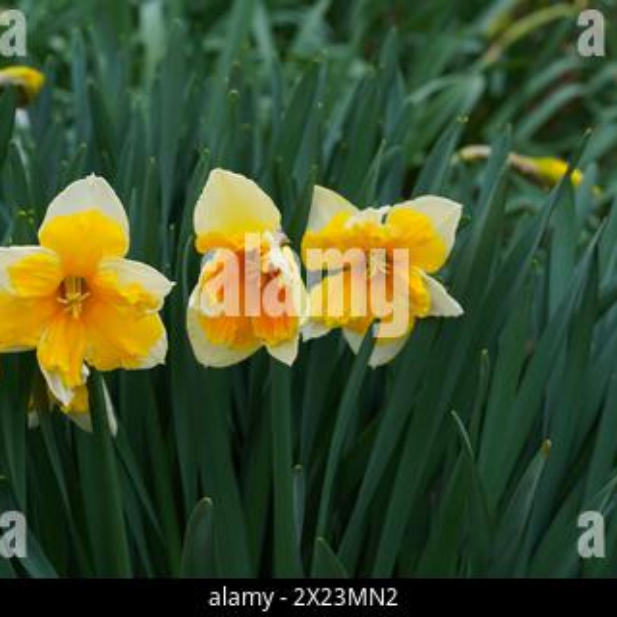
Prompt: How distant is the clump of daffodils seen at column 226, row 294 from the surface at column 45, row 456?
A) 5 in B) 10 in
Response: A

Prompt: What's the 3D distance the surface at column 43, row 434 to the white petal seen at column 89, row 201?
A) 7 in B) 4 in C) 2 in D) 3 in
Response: B

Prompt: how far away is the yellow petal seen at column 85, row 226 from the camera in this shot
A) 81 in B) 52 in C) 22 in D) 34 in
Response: D

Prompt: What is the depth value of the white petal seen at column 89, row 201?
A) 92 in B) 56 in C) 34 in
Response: C

